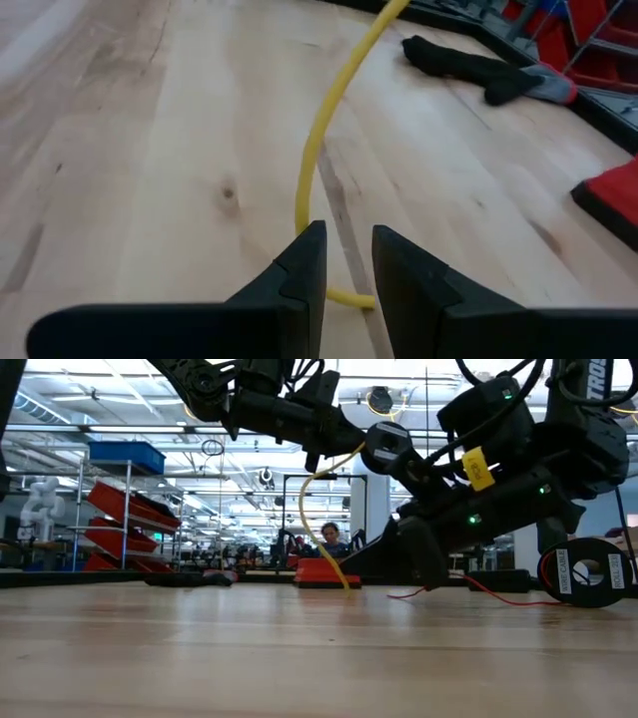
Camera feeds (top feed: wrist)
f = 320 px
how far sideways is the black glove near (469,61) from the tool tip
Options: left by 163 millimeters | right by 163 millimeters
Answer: right by 163 millimeters
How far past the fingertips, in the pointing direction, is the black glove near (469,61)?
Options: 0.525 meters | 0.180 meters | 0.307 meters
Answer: 0.307 meters
